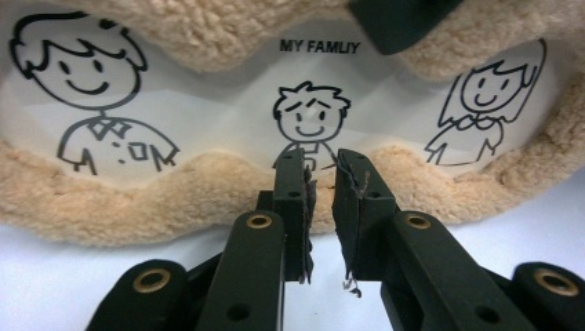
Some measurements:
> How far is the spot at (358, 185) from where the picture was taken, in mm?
Roughly 84 mm from the viewpoint.
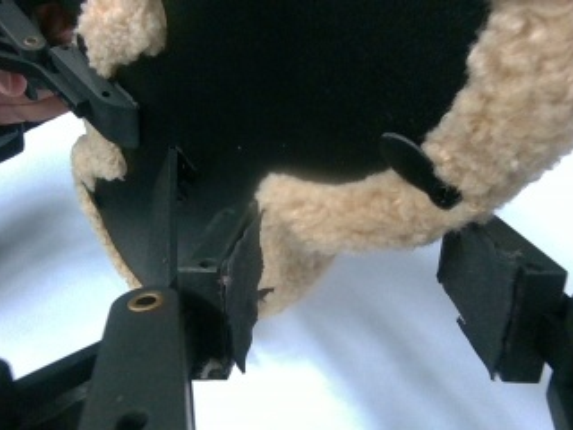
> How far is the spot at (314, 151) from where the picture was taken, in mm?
Roughly 118 mm from the viewpoint.
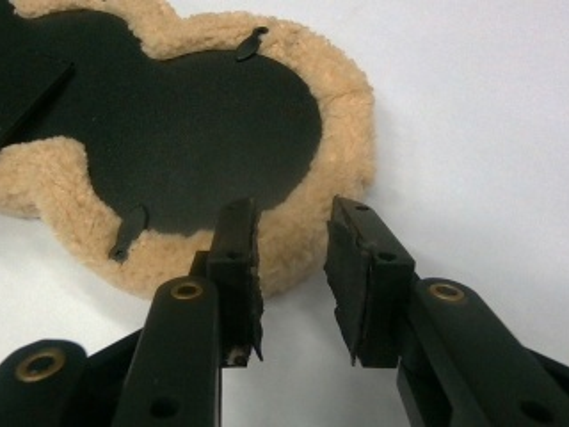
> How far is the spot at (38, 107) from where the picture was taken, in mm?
Roughly 154 mm from the viewpoint.
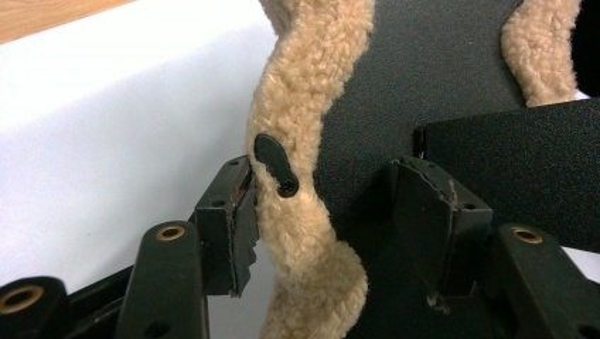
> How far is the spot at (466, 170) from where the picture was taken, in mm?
Roughly 117 mm from the viewpoint.
